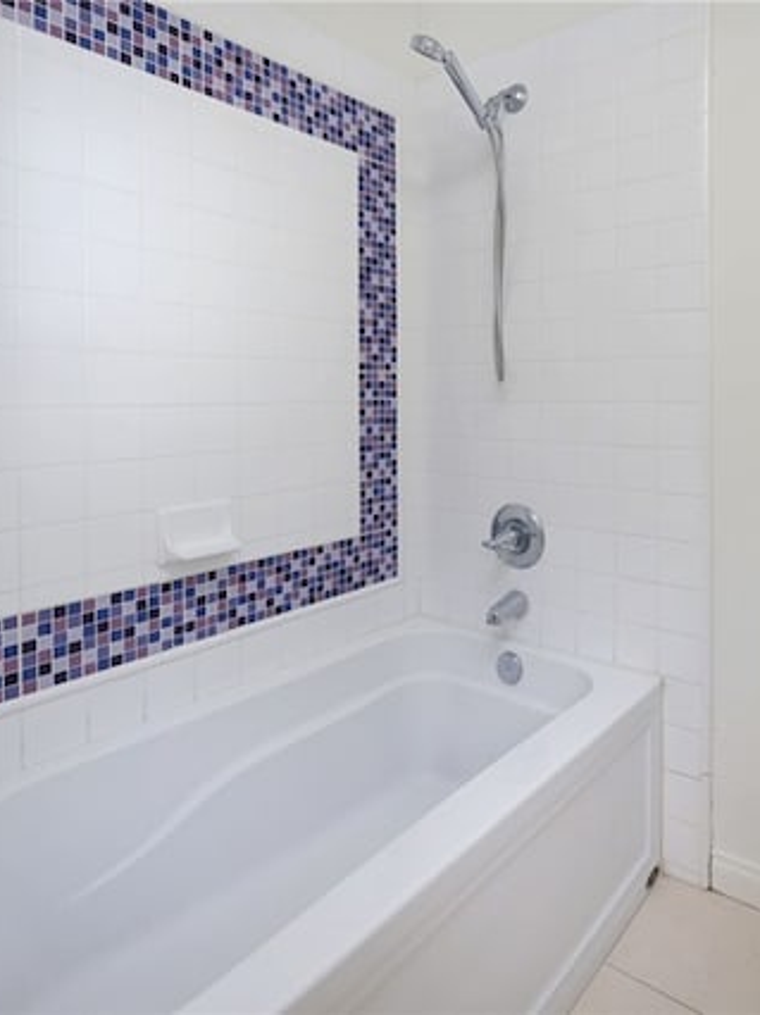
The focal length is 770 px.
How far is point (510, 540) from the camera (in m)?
2.119
